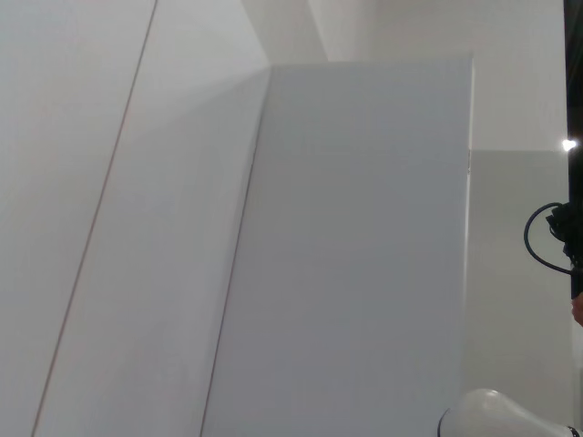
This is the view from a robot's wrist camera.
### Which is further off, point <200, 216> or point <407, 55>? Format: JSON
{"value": "point <407, 55>"}

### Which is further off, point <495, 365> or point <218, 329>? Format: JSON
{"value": "point <495, 365>"}

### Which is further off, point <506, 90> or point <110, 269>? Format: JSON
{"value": "point <506, 90>"}

